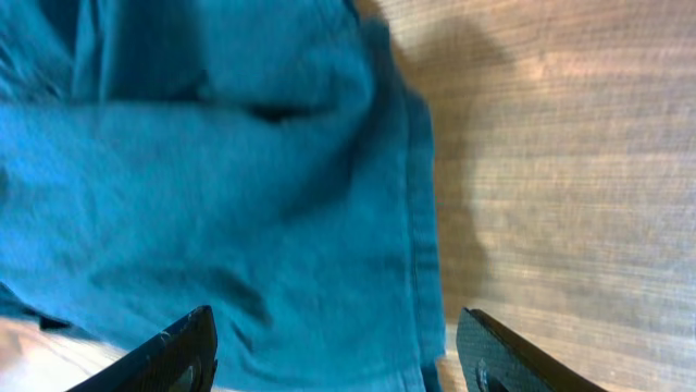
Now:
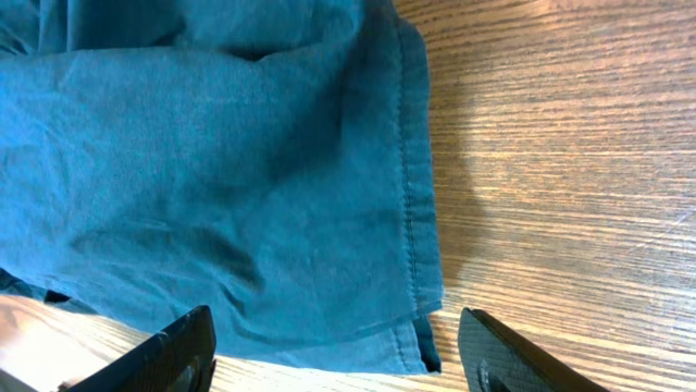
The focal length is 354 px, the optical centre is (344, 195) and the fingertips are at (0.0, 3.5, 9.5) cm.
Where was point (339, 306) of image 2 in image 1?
[344, 348]
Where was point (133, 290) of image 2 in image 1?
[143, 322]
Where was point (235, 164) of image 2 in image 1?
[252, 212]
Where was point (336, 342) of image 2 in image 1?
[342, 384]
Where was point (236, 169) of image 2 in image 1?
[253, 215]
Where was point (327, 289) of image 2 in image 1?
[333, 330]
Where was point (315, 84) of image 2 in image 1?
[329, 146]
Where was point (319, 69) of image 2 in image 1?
[333, 133]
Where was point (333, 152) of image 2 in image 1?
[343, 202]
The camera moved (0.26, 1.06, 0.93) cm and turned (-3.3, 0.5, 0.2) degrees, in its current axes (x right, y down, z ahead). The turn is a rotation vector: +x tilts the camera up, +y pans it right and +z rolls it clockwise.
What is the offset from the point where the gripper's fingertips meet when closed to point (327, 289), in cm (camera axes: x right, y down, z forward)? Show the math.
In image 1: (333, 330)
Lens distortion: small, but the parallax is too slight for a reliable depth
Depth ≈ 17.6 cm
Right of the camera = (x − centre x) × depth ÷ focal length = (327 − 344) × 17.6 ÷ 354 = -0.8 cm
Down from the camera = (y − centre y) × depth ÷ focal length = (289 − 195) × 17.6 ÷ 354 = 4.7 cm
From the fingertips = (right, down, depth) − fingertips = (-0.8, 4.7, 17.6) − (0.0, 3.5, 9.5) = (-0.8, 1.2, 8.1) cm
Between the fingers? no
